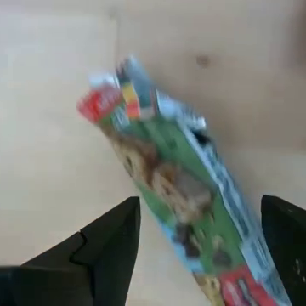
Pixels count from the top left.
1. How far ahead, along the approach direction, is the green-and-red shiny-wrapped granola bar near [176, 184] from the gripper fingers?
Depth-wise, along the approach, the green-and-red shiny-wrapped granola bar near [176, 184] lies in front of the fingers by 0.01 m.
